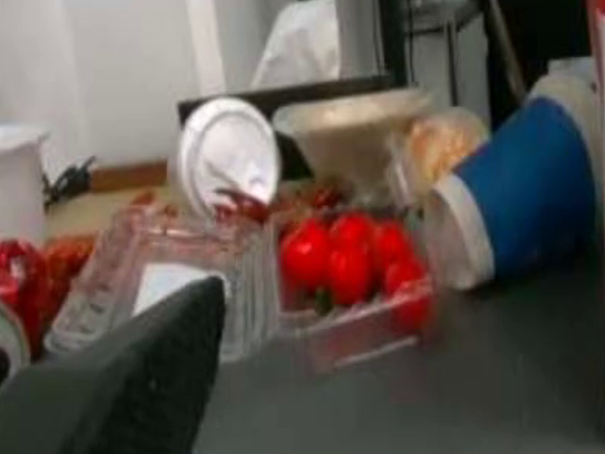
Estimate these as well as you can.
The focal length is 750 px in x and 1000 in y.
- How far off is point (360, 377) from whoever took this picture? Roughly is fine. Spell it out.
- Thirty-nine centimetres.
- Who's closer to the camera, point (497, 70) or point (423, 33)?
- Point (423, 33).
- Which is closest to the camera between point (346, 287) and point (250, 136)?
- Point (346, 287).
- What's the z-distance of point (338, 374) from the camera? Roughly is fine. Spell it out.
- Forty centimetres.
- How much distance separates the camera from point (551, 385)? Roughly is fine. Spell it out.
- Thirty-three centimetres.
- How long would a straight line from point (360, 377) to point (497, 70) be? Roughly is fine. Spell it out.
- Two hundred fifty-nine centimetres.
